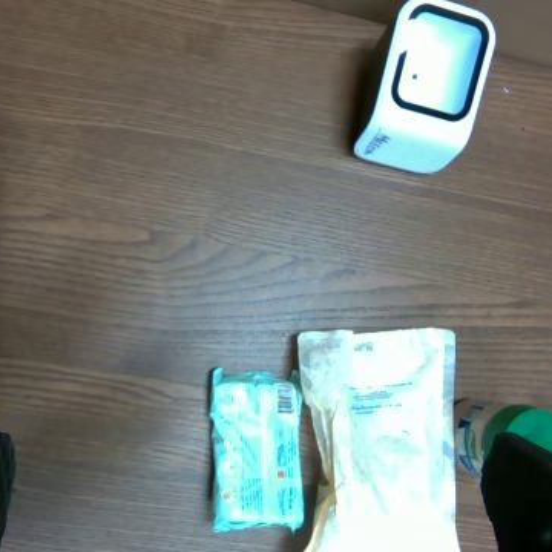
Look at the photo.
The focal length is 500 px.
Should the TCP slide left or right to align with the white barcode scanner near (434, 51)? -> Right.
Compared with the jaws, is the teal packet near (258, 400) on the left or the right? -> Right.
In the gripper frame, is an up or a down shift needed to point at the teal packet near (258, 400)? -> Down.
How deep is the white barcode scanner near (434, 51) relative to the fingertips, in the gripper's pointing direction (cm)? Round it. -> 39 cm.
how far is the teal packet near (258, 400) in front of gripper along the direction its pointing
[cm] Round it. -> 25 cm.
